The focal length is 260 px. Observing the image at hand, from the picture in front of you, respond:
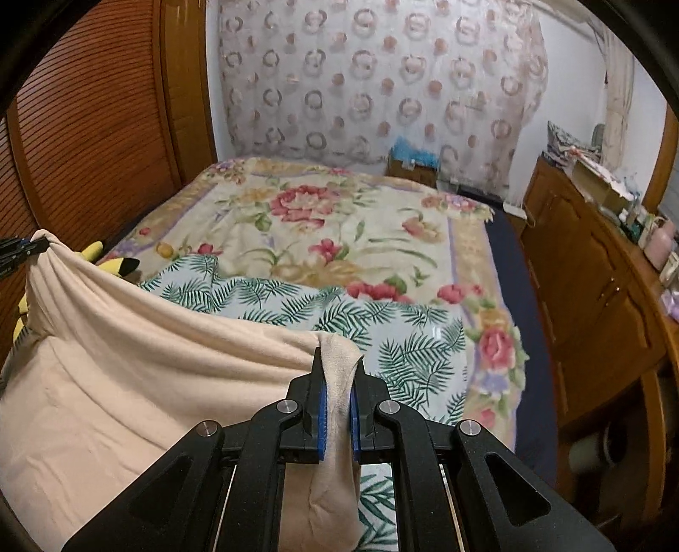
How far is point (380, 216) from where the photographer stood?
0.92 m

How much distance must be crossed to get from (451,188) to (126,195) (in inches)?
66.33

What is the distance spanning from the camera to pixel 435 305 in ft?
2.18

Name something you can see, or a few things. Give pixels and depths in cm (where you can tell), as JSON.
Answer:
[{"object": "palm-leaf sheet", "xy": [322, 310], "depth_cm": 59.5}, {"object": "garment", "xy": [127, 382]}, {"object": "wooden sideboard", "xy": [594, 276]}]

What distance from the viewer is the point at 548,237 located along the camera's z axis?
113.7 cm

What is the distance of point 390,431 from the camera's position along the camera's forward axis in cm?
7.4

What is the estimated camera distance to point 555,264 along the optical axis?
1050 millimetres

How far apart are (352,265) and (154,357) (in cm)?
63.8

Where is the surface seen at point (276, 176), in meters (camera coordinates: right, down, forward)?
(-0.291, -0.515, 1.111)

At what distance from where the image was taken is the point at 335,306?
23.45 inches

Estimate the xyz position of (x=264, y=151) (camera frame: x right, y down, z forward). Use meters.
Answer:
(-0.569, -1.029, 1.742)

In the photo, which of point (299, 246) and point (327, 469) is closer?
point (327, 469)

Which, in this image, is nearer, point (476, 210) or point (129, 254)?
point (129, 254)

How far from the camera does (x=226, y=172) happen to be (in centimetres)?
109.2

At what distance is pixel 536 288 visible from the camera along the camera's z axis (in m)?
1.23

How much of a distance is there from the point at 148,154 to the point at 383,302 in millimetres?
1087

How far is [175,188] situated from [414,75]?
1.44 m

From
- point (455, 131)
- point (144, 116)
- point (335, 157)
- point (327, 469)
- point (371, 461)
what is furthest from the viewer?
point (335, 157)
